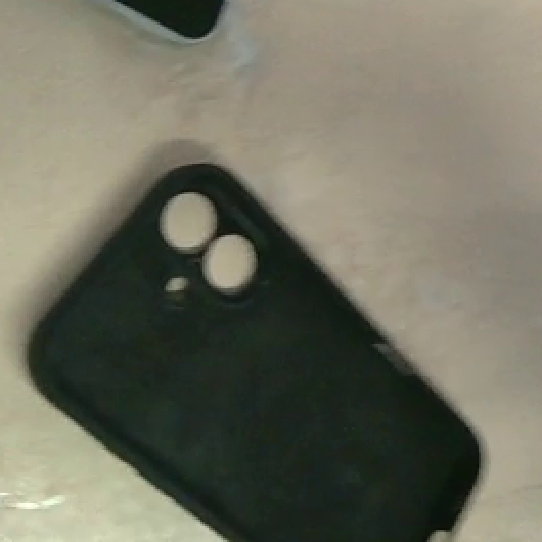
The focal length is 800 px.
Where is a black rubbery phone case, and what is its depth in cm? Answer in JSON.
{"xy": [260, 403], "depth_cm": 23.2}
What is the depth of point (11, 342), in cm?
19.3
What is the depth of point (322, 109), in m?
0.25
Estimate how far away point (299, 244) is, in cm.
24.3
